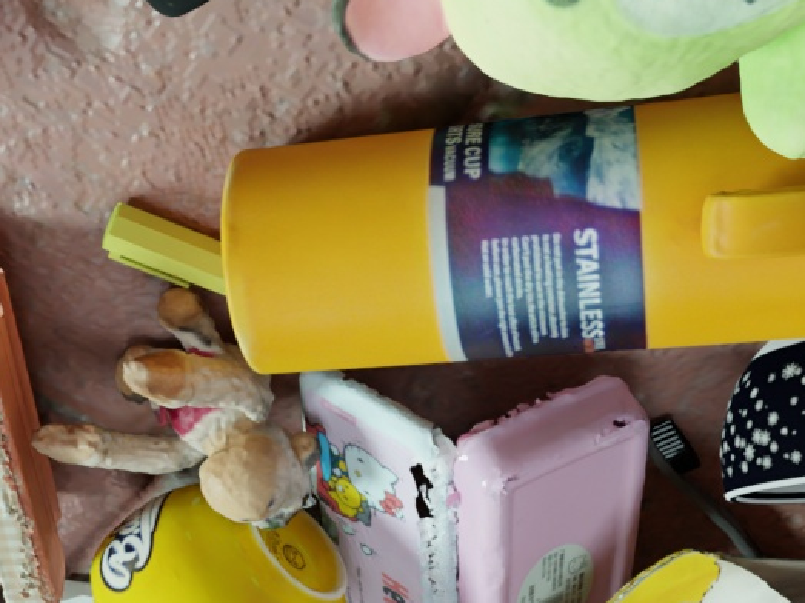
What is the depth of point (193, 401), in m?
0.51
